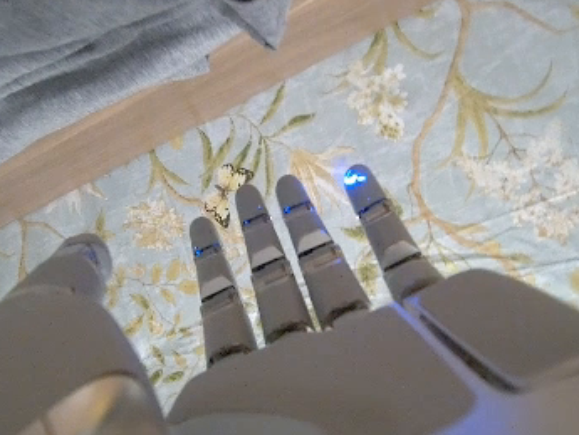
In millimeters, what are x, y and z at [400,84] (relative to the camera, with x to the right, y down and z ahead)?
(134, -149, 491)

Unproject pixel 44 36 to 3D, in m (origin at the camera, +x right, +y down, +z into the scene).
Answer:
(-0.105, -0.070, 0.156)

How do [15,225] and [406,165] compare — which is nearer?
[406,165]

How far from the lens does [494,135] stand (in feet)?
1.586

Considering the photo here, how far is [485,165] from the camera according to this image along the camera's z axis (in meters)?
0.486

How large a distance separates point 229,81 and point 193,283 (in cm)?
26.5

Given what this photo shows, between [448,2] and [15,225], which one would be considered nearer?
[448,2]

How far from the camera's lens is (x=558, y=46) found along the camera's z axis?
1.553ft

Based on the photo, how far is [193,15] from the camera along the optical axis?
22.5 centimetres

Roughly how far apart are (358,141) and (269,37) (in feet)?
1.037

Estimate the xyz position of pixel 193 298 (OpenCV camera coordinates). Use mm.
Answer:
(-144, 111, 538)

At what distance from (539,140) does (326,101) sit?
0.832 ft

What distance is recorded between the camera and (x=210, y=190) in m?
0.524

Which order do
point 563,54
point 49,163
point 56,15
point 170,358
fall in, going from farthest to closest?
point 170,358 > point 563,54 > point 49,163 > point 56,15

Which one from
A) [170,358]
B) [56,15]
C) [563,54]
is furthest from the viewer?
[170,358]

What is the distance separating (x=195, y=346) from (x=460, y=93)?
0.473 m

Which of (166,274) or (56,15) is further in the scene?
(166,274)

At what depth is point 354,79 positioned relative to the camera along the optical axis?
1.631 ft

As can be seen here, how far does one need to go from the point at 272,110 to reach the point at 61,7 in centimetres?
36.9

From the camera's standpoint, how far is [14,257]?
567 millimetres

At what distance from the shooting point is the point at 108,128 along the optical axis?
38.6 centimetres

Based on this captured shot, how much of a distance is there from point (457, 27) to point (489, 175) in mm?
166

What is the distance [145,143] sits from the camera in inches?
19.02
